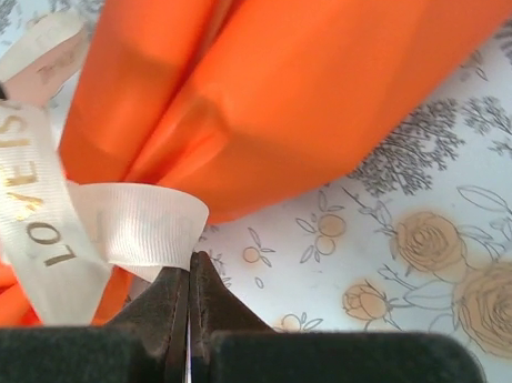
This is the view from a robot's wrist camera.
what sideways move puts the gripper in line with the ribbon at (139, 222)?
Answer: left 1.5 centimetres
